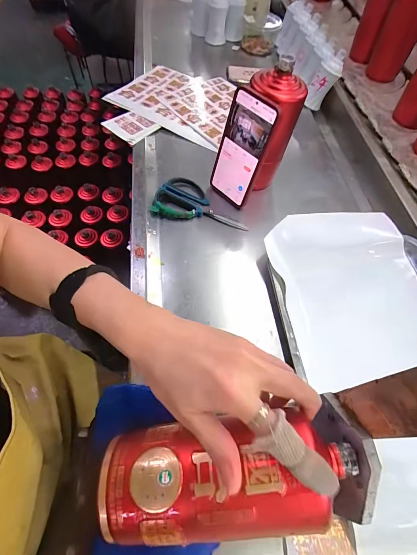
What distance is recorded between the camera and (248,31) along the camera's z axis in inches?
34.03

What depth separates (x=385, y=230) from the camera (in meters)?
0.485

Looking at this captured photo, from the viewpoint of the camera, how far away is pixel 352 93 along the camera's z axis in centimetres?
70.8

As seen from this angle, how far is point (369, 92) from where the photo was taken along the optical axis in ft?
2.406

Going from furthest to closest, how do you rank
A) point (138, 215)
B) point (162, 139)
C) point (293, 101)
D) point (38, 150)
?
1. point (38, 150)
2. point (162, 139)
3. point (138, 215)
4. point (293, 101)

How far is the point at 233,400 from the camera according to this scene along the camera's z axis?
19.8 centimetres

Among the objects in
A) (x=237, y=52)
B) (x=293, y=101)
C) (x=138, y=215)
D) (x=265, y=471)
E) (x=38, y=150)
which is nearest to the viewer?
(x=265, y=471)

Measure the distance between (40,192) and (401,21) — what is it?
1168 mm

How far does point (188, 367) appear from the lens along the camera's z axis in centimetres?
21.7

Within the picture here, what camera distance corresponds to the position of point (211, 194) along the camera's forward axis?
0.540 m

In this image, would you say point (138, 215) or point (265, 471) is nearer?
point (265, 471)

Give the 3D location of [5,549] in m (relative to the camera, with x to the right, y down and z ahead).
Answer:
(-0.129, 0.173, 0.184)

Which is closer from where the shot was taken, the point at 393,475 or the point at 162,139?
the point at 393,475

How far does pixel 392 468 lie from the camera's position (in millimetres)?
327

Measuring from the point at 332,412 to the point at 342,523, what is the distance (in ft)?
0.474

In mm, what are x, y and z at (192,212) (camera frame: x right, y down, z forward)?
(-28, -110, 488)

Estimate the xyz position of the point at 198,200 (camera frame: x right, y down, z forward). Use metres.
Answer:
(-0.018, -0.134, 0.504)

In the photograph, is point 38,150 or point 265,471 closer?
point 265,471

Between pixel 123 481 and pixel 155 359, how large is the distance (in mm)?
90

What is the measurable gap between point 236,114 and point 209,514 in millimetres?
474

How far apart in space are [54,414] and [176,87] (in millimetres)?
715

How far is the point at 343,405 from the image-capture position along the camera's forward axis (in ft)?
0.851
